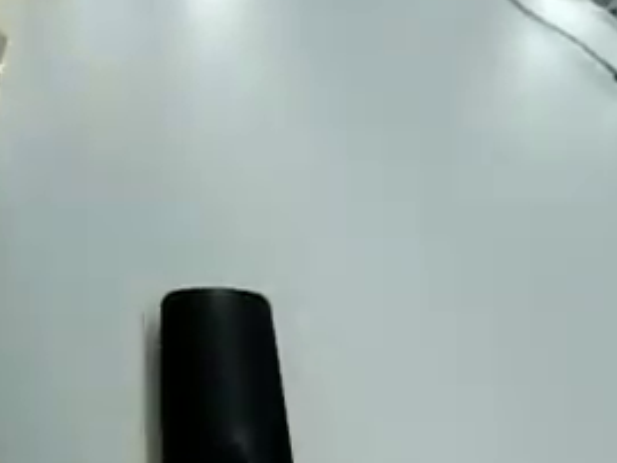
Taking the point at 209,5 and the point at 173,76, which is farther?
the point at 209,5

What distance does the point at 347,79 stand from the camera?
30.7 centimetres

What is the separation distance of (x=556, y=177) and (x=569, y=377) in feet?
0.479

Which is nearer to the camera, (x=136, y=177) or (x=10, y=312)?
(x=10, y=312)

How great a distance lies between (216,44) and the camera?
0.322 meters

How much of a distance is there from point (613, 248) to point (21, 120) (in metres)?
0.340

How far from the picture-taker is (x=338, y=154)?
24.4 centimetres

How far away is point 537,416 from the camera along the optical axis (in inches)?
6.29

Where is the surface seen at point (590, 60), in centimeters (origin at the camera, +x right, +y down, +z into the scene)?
(35.1, -24.4, 51.7)

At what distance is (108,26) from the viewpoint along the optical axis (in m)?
0.343

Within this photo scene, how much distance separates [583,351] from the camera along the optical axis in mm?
186

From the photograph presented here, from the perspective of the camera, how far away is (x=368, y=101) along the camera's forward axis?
28.9 centimetres

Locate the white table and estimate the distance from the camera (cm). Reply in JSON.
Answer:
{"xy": [489, 257], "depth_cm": 21.2}

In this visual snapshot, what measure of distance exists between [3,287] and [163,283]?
6.5 cm

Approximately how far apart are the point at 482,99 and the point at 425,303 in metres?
0.206

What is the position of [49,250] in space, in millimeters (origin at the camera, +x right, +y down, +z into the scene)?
(-103, 3, 177)

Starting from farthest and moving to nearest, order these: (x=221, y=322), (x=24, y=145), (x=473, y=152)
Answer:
1. (x=473, y=152)
2. (x=24, y=145)
3. (x=221, y=322)

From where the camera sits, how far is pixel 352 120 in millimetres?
270
